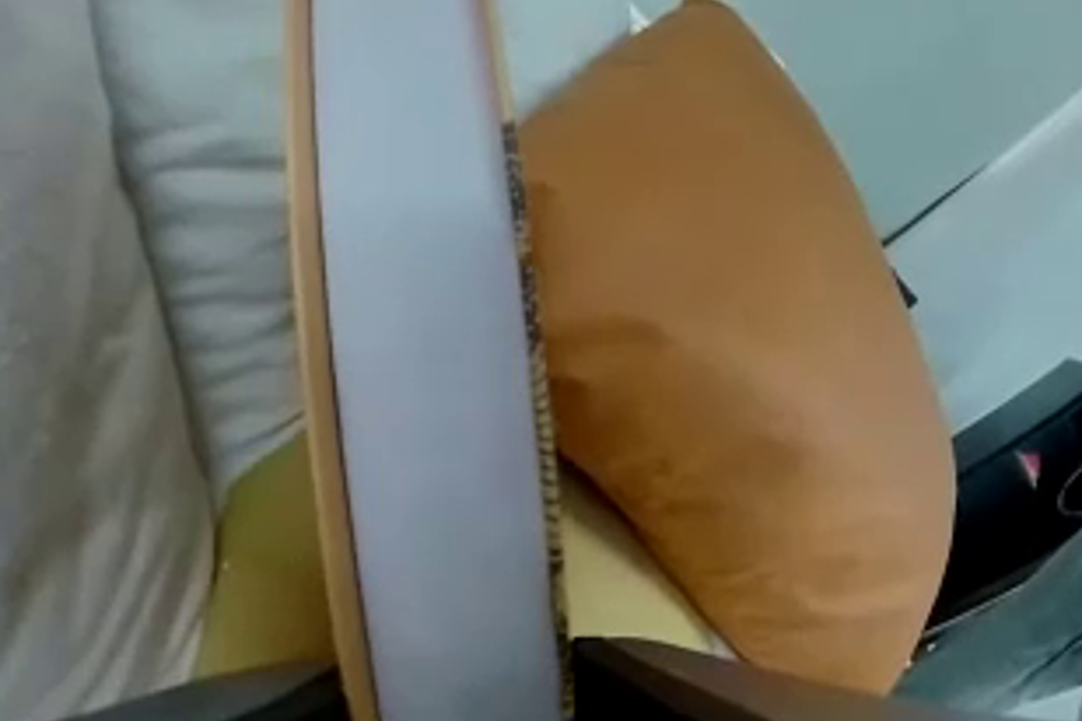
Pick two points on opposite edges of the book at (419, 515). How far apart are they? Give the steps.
Physical size ≈ 3.5 cm
Opposite edges: (323, 527), (552, 500)
Size in the image = √((552 - 323)² + (527 - 500)²) = 231 px
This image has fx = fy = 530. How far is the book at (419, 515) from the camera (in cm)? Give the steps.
Distance from the camera = focal length · physical size / size in the image = 530 · 3.5 / 231 = 8.0 cm
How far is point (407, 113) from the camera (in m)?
0.08
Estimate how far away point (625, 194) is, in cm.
23.3
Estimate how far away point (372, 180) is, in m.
0.08
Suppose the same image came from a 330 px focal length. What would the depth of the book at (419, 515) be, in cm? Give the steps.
Distance from the camera = focal length · physical size / size in the image = 330 · 3.5 / 231 = 5.0 cm
